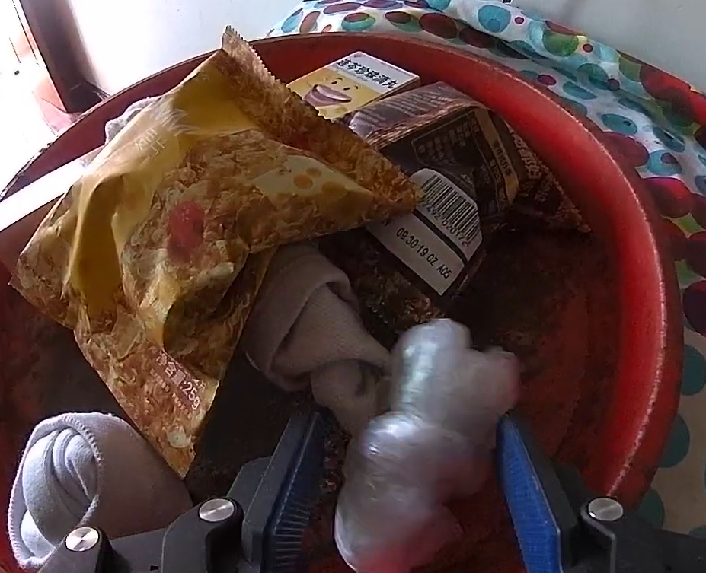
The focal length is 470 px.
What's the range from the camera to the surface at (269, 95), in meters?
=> 0.163 m
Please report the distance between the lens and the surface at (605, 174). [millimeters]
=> 178 mm
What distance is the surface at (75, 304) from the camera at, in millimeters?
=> 155 mm
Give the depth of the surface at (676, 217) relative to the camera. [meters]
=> 0.200 m
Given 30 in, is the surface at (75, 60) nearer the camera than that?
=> No
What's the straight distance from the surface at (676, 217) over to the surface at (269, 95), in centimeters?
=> 20.6 cm
